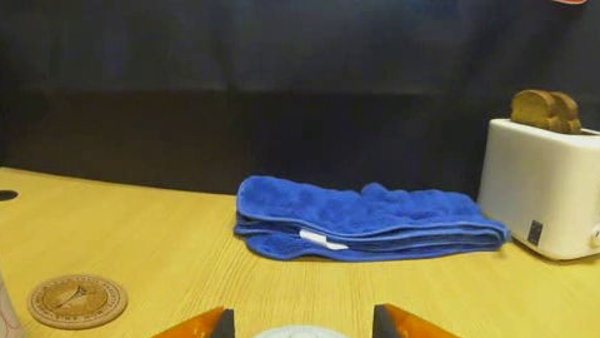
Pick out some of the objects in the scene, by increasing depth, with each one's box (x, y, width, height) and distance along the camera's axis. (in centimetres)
1. round wooden coaster: [29, 274, 99, 55]; 27.6 cm
2. blue towel: [235, 177, 274, 83]; 46.5 cm

